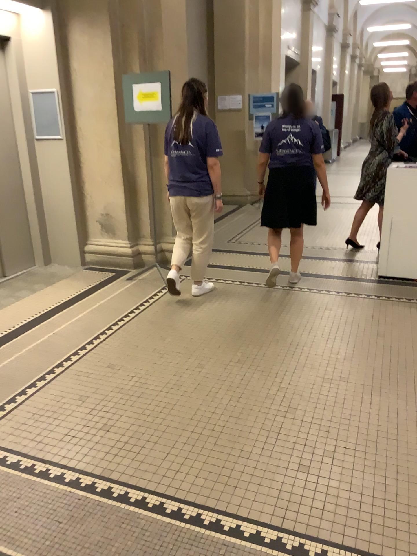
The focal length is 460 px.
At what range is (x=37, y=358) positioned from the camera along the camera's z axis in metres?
2.99

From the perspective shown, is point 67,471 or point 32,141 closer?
point 67,471

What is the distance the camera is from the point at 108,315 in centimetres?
365

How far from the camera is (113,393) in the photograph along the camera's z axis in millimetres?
2592

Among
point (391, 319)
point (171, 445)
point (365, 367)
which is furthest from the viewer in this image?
point (391, 319)

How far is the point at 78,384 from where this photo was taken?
2680mm

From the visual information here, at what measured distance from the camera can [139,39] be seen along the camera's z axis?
14.1 ft

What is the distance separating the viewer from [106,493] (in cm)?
190

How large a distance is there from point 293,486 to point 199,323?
169 centimetres

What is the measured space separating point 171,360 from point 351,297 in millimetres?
1766

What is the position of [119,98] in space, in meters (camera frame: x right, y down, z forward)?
(-0.82, -1.63, 4.33)

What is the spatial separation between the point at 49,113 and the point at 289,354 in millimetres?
3334

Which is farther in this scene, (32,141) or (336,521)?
(32,141)

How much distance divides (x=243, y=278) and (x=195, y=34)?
2.72m

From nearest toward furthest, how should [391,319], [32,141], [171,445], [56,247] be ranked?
[171,445] → [391,319] → [32,141] → [56,247]

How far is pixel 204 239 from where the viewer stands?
3.81 metres

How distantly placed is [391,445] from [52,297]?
2.98 metres

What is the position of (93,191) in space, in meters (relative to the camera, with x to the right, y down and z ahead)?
(-1.17, -0.83, 4.75)

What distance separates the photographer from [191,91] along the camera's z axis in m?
3.48

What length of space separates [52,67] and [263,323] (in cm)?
316

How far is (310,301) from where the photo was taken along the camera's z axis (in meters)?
3.81

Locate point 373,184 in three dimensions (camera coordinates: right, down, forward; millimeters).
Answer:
(1715, -902, 4789)

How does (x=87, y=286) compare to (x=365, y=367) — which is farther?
(x=87, y=286)
